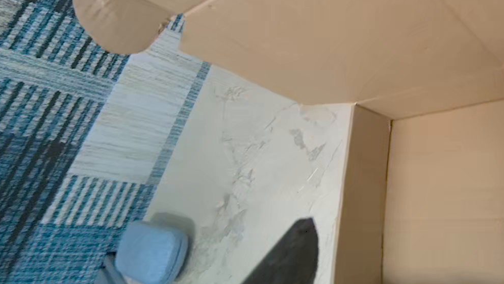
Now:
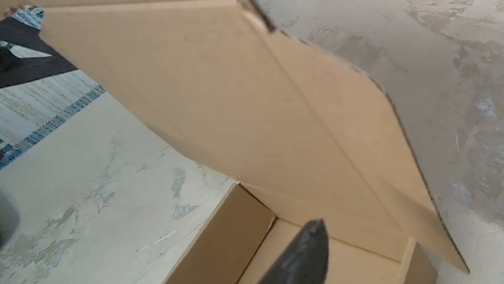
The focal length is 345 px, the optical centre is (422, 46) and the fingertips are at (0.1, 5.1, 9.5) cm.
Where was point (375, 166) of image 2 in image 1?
out of view
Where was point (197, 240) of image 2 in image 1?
[349, 151]
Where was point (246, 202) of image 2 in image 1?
[367, 115]
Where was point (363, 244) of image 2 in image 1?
[470, 100]
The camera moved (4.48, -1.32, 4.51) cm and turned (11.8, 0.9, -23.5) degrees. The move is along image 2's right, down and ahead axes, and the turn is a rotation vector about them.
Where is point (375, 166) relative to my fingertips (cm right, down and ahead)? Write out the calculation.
Same point in image 1: out of view, so can't triangulate
Estimated depth ~ 13.0 cm
Right of the camera ~ -1.8 cm
Down from the camera ~ 4.2 cm
From the fingertips = (right, down, depth) - fingertips = (-1.8, 4.2, 13.0) - (0.1, 5.1, 9.5) = (-1.9, -0.9, 3.5) cm
Between the fingers? no
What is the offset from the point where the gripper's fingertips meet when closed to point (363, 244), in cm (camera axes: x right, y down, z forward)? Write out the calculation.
Same point in image 1: (470, 100)
Lens distortion: small
Corrected for the turn = (470, 100) rotated by (-11.8, -0.9, 23.5) degrees = (425, 189)
Parallax in x = 425 - 363 = 62 px
Pixels from centre = 425 - 422 = 3 px
Depth = (focal length * move right - pixels from centre * move ahead) / parallax = (345 * 4.48 - 3 * 4.51) / 62 = (1545.6 - 13.53) / 62 = 1532.07 / 62 = 24.7 cm
Right of the camera ~ -4.2 cm
Down from the camera ~ 13.2 cm
From the fingertips = (right, down, depth) - fingertips = (-4.2, 13.2, 24.7) - (0.1, 5.1, 9.5) = (-4.3, 8.1, 15.2) cm
Between the fingers? no
